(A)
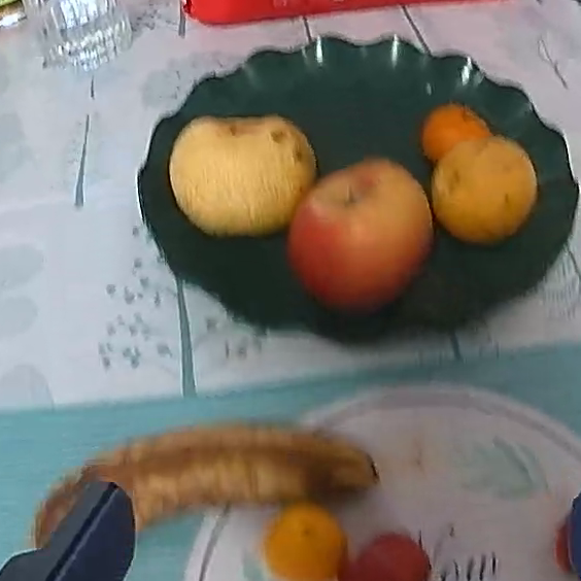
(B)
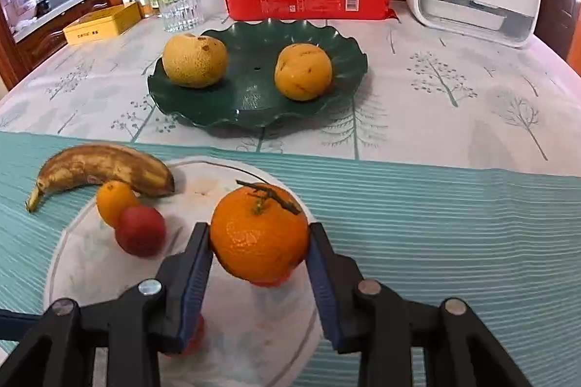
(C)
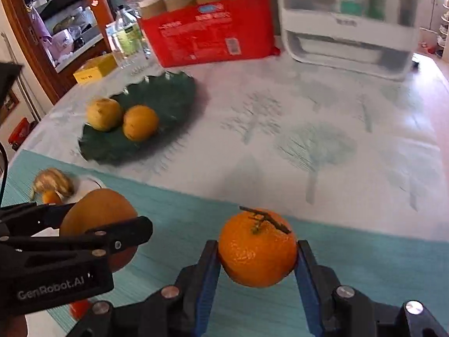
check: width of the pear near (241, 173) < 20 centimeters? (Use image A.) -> Yep
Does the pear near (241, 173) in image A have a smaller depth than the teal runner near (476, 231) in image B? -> Nope
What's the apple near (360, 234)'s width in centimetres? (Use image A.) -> Approx. 6.8 centimeters
